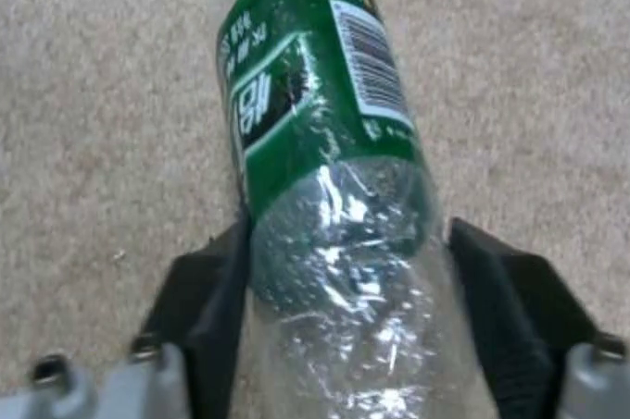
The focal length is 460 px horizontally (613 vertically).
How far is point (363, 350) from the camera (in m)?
0.10
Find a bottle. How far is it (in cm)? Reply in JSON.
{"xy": [370, 381], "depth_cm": 10.1}
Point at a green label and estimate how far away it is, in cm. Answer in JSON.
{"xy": [314, 99], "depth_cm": 11.7}
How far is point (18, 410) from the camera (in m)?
0.07
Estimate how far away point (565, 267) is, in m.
0.18
